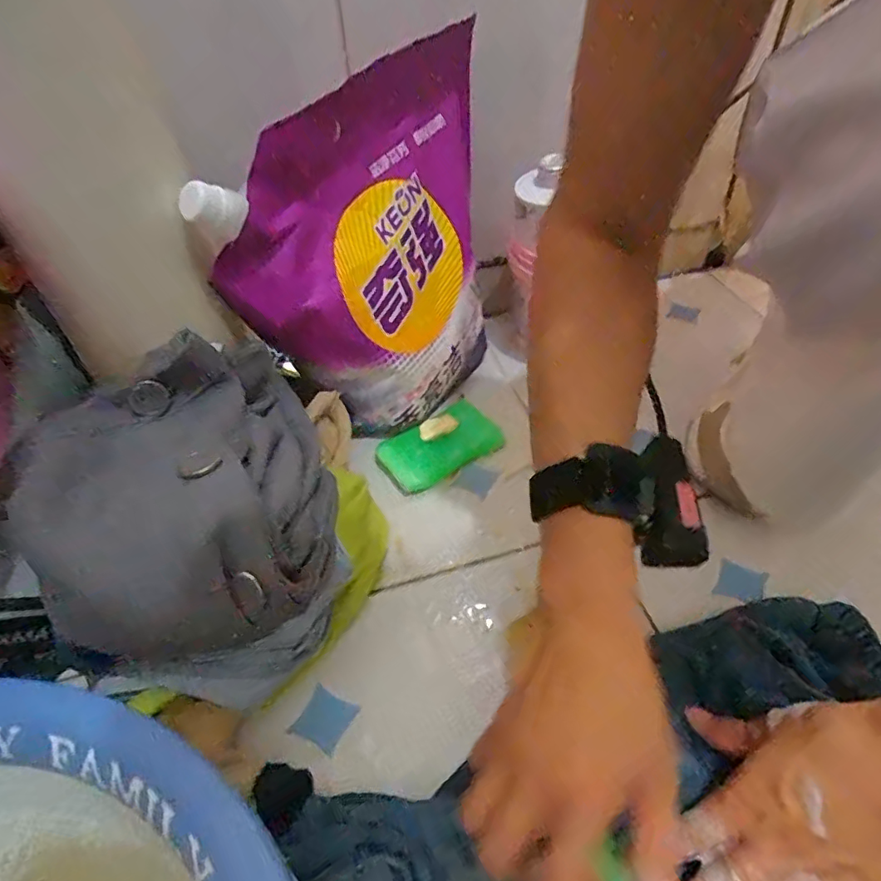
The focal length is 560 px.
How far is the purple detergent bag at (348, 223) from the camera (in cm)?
43.9
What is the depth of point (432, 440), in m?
0.479
